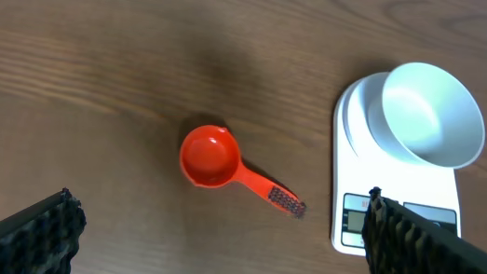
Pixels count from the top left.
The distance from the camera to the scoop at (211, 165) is 33.6 centimeters.
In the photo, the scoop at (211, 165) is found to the left of the gripper.
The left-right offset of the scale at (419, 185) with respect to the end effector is 22.8 centimeters right.
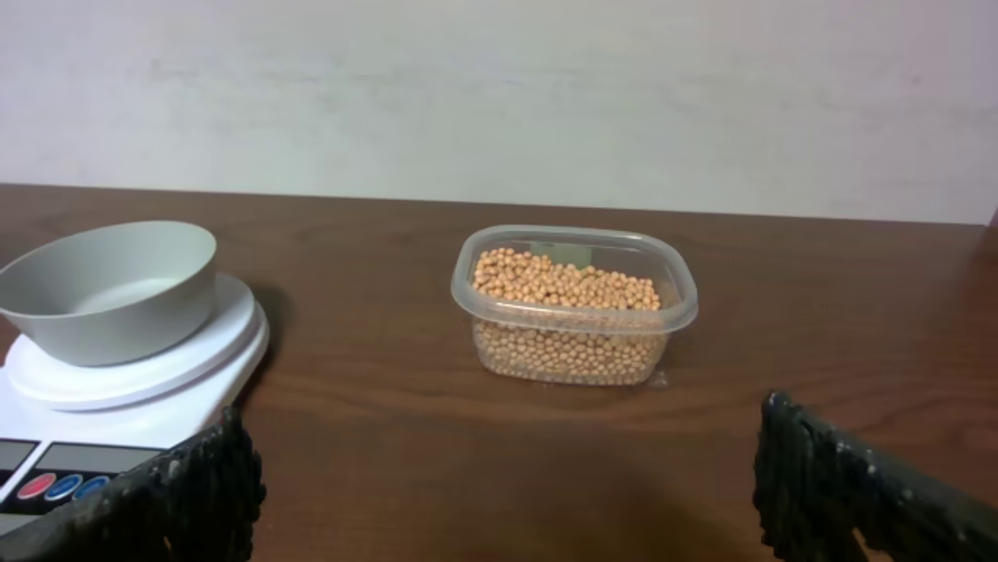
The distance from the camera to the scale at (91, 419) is 28.9 centimeters.
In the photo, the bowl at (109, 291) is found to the left of the gripper.
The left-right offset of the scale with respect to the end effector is 23.3 centimeters left.
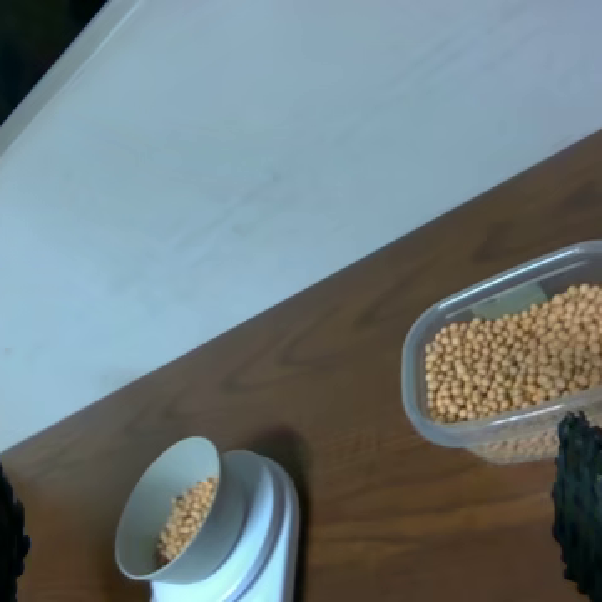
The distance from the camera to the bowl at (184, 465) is 49.4 centimeters.
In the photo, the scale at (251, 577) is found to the left of the gripper.
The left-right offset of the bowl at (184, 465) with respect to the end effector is 7.8 centimeters left.
